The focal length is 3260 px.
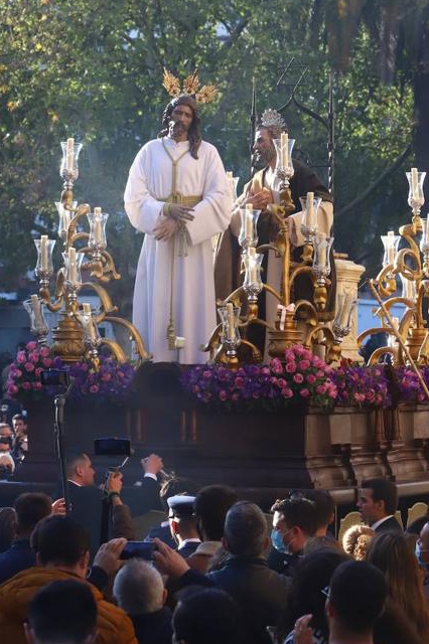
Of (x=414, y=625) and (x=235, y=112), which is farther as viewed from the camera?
(x=235, y=112)

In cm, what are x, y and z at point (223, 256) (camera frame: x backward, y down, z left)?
(-2786, -56, -7)

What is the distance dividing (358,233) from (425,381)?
3258 centimetres

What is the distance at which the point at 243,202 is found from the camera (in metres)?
27.7

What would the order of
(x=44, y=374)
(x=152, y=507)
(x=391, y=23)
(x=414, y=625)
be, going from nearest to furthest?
(x=414, y=625), (x=44, y=374), (x=152, y=507), (x=391, y=23)

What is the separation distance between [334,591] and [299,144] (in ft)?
160

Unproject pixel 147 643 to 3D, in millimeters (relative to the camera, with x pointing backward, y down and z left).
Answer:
(-11641, 1147, 239)

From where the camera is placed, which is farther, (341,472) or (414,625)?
(341,472)

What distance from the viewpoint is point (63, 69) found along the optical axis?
5737cm

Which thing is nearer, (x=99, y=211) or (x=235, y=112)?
(x=99, y=211)

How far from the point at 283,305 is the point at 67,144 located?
208 cm

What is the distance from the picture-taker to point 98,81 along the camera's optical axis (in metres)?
56.7

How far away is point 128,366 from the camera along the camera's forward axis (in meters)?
25.9

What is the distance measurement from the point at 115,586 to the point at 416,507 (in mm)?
13261

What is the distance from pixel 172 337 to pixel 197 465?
1325 mm

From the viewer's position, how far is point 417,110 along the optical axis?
5599 centimetres

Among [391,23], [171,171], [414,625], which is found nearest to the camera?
[414,625]

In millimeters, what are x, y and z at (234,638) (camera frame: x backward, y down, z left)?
(-8965, 869, -54)

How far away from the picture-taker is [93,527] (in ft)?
62.8

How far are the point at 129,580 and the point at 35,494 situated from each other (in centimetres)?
260

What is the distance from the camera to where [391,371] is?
91.6ft

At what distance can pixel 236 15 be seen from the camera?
58.9 m

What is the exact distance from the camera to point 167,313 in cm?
2639
